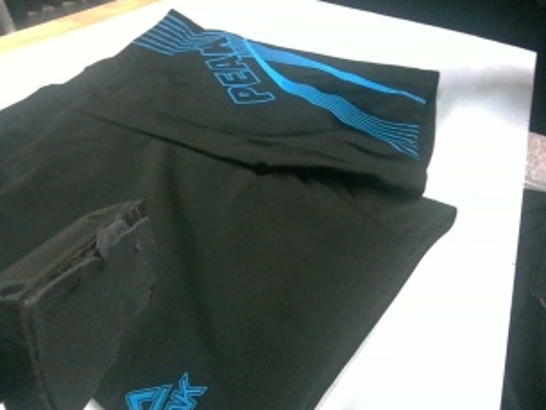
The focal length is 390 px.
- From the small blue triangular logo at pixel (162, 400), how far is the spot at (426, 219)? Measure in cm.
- 18.8cm
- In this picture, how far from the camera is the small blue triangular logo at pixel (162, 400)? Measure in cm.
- 16.8cm
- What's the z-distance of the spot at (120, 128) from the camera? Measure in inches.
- 12.3in
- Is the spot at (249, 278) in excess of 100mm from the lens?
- yes
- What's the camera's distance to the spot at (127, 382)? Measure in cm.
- 17.4cm
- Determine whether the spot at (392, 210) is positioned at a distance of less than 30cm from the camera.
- yes
